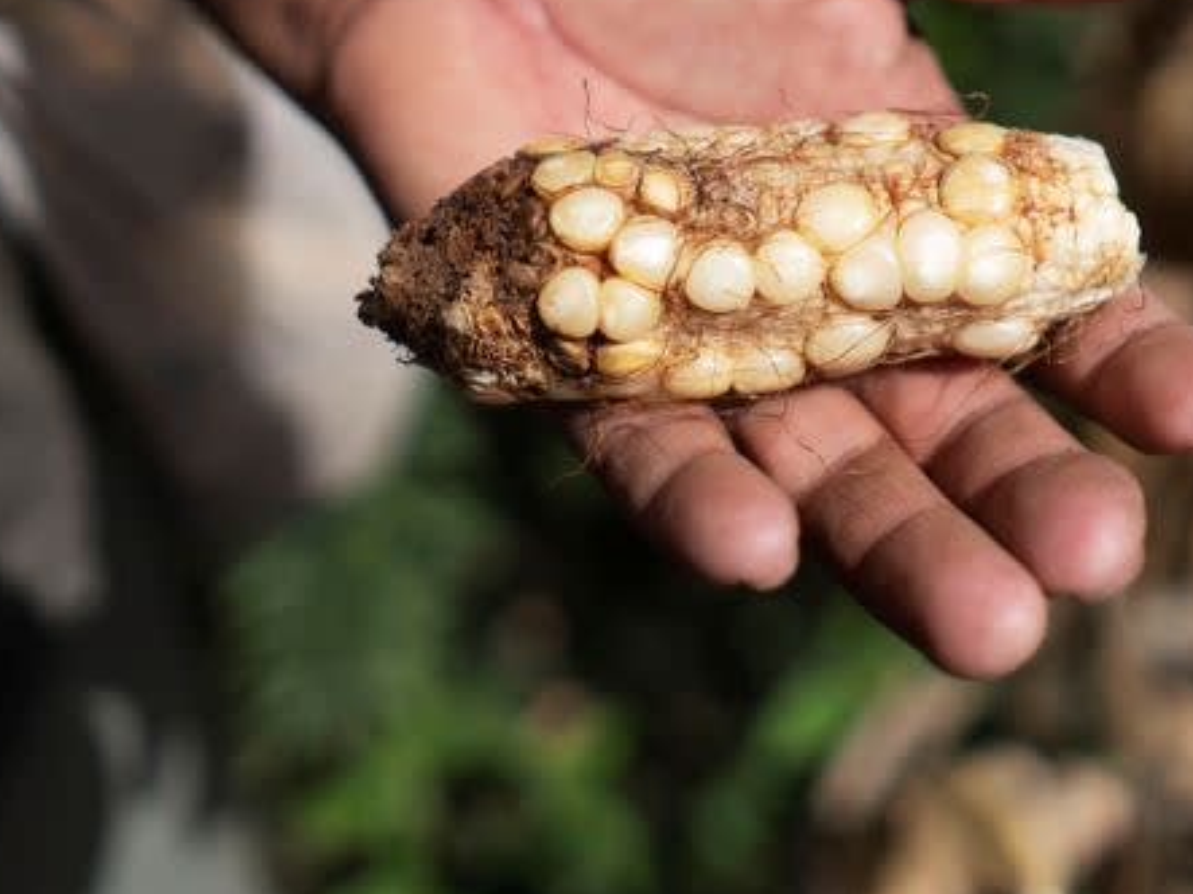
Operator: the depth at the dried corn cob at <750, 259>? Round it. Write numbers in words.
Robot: thirty-nine centimetres
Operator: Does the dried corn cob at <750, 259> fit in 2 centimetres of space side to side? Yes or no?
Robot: no
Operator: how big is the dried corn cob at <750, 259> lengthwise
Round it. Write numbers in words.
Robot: twelve centimetres
